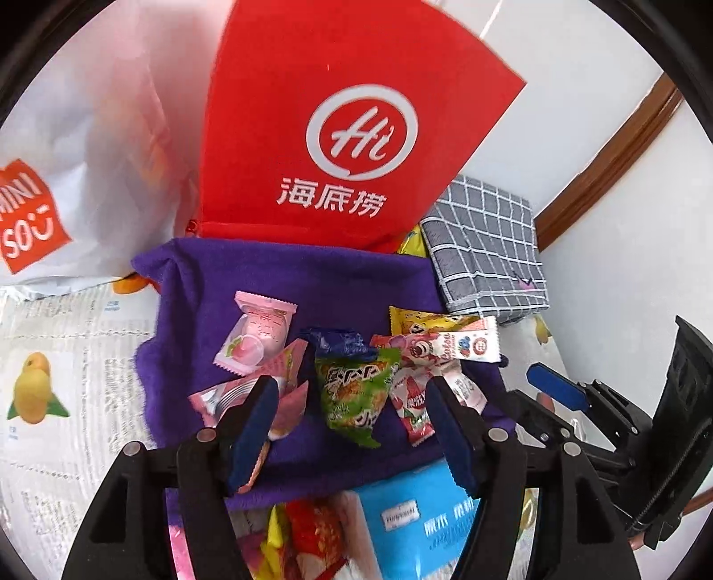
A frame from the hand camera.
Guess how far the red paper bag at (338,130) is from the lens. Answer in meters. 0.161 m.
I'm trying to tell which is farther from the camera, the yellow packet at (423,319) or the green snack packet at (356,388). The yellow packet.
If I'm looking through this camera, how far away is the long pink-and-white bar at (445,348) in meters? 0.216 m.
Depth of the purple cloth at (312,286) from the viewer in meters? 0.265 m.
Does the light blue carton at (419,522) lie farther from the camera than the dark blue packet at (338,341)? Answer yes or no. No.
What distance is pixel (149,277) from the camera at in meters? 0.182 m.
